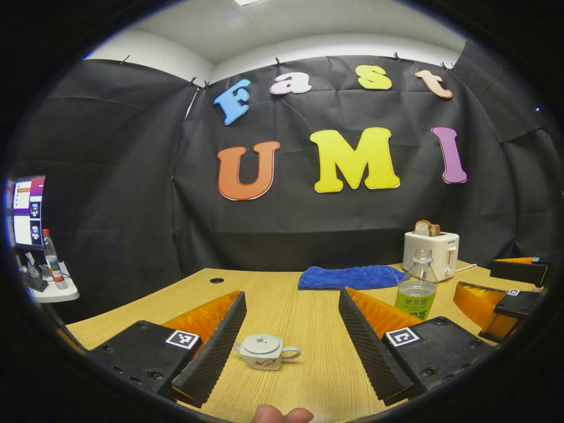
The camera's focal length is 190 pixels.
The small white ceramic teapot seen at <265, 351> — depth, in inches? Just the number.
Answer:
6.8
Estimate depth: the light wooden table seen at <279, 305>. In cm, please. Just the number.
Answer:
43.0
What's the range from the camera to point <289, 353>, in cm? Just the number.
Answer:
21.6
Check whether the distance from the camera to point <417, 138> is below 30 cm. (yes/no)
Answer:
No
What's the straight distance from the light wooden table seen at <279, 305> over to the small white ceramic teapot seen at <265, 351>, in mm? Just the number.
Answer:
267
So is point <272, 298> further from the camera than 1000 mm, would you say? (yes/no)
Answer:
No
